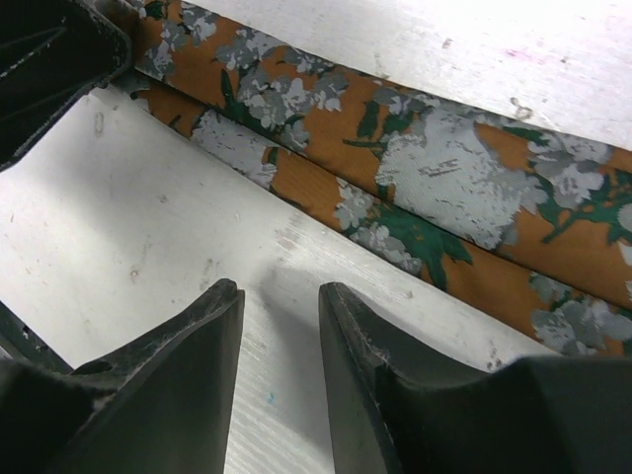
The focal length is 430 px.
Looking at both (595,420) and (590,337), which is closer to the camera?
(595,420)

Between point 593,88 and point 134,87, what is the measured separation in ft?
0.560

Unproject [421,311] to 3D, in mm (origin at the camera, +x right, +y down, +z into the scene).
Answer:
(34, 25, 144)

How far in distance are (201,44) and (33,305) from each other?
154mm

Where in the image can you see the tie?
(465,168)

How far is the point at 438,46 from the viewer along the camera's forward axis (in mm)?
143

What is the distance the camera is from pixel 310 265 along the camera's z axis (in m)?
0.157

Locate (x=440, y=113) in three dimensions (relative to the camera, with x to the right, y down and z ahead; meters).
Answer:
(0.037, -0.037, 0.131)

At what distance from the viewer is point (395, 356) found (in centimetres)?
8.1

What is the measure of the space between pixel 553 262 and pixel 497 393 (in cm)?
9.8

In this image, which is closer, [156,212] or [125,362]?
[125,362]

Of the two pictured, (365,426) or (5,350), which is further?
(5,350)

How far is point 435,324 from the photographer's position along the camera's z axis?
142 millimetres

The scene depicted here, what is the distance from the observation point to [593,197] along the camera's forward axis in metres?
0.117

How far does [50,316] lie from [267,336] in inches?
4.66

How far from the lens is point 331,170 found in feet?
0.473

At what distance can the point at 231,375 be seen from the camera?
0.413 ft

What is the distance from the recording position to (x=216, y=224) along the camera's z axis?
170 millimetres
